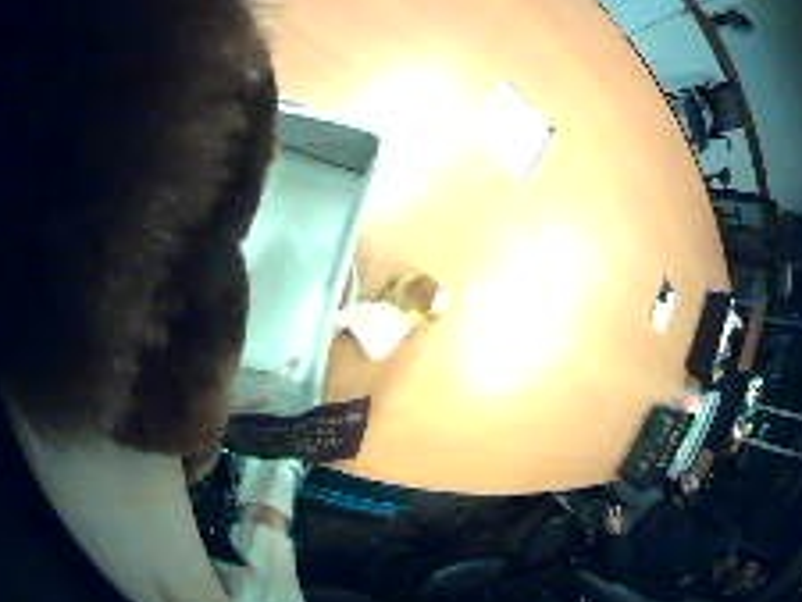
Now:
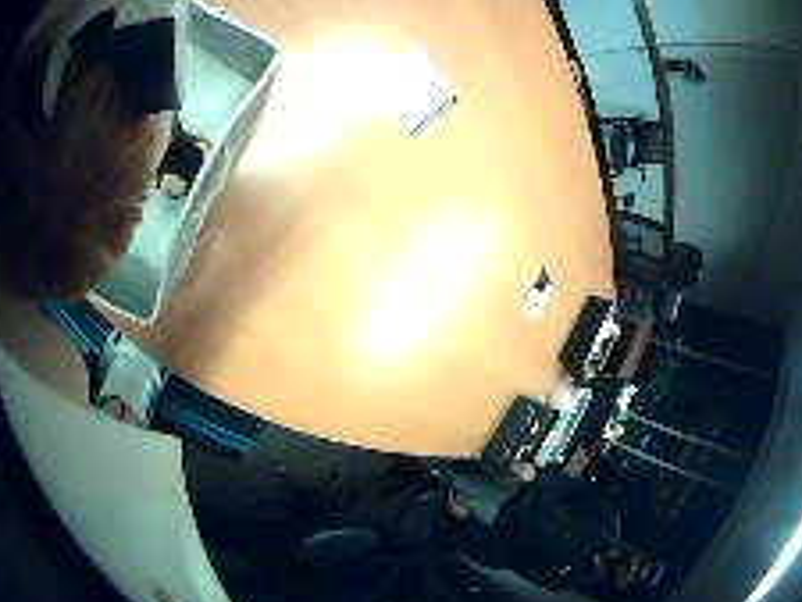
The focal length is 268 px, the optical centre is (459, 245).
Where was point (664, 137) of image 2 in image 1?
[735, 97]
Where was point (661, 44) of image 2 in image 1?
[700, 1]
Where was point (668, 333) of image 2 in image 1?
[782, 309]
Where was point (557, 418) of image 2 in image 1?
[692, 424]
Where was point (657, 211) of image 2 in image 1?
[751, 182]
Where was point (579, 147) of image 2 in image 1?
[674, 142]
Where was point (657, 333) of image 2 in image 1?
[771, 311]
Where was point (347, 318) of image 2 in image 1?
[486, 376]
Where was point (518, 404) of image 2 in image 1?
[653, 419]
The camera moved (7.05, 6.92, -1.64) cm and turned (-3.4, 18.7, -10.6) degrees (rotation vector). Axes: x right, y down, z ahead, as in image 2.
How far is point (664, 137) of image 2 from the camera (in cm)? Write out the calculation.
Same point in image 1: (735, 97)
Lens distortion: too large to triangulate
Estimated depth ~ 213.3 cm
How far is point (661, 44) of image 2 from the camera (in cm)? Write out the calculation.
Same point in image 1: (700, 1)
Lens distortion: too large to triangulate
Estimated depth ~ 152.4 cm
